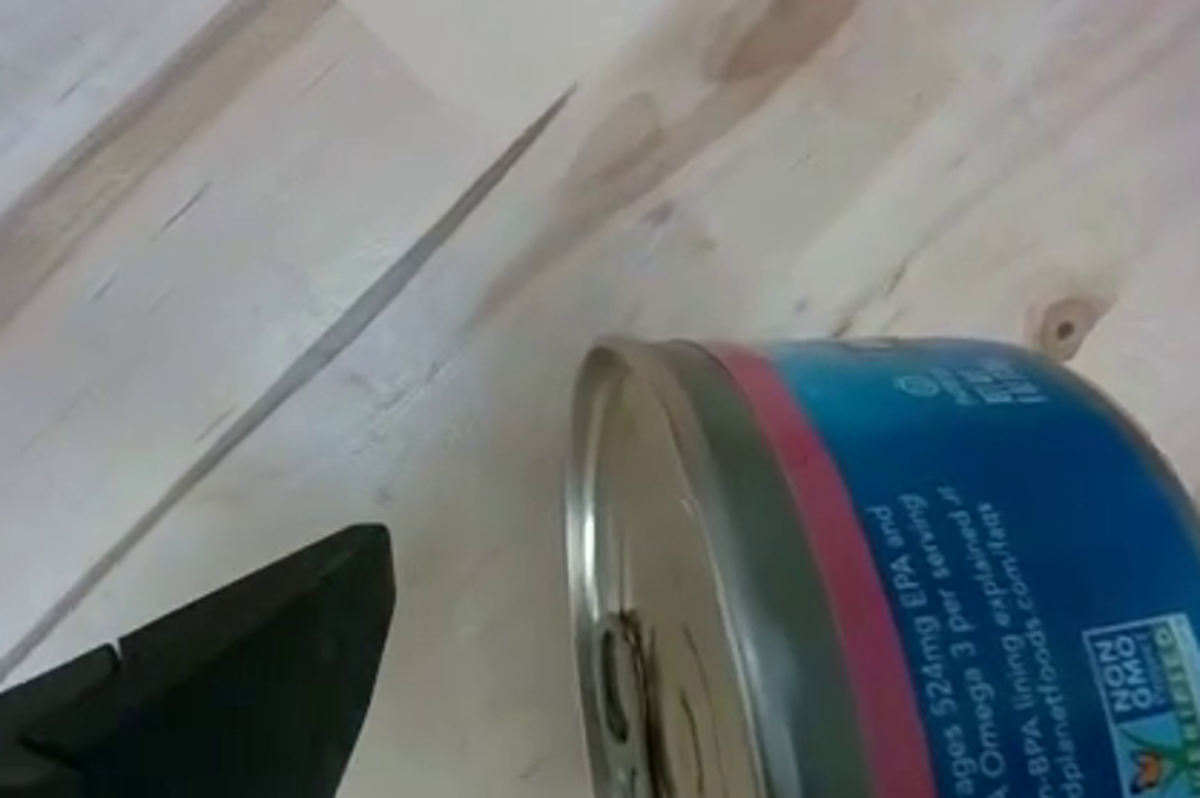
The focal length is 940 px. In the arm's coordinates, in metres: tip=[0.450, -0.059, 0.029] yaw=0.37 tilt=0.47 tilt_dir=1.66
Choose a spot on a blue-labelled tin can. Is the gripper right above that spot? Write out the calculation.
Blue-labelled tin can: at (957, 653)
Where the gripper would land: (753, 569)
Error right in the image ≈ 0.003 m
Error up in the image ≈ -0.002 m
Image right, in the arm's axes = (cos(yaw), sin(yaw)) = (cos(0.37), sin(0.37)) = (0.932, 0.362)
Image up, in the arm's axes = (-sin(yaw), cos(yaw)) = (-0.362, 0.932)
Move = error right * image right + error up * image up = 0.003 * (0.932, 0.362) + (-0.002) * (-0.362, 0.932) = (0.004, -0.001) m
Target = tip + move = (0.450, -0.059) + (0.004, -0.001) = (0.454, -0.060) m
Distance to move = sqrt(0.004^2 + (-0.001)^2) = 0.004 m
Lined up (within 0.02 m)? 0.004 < 0.02, so yes
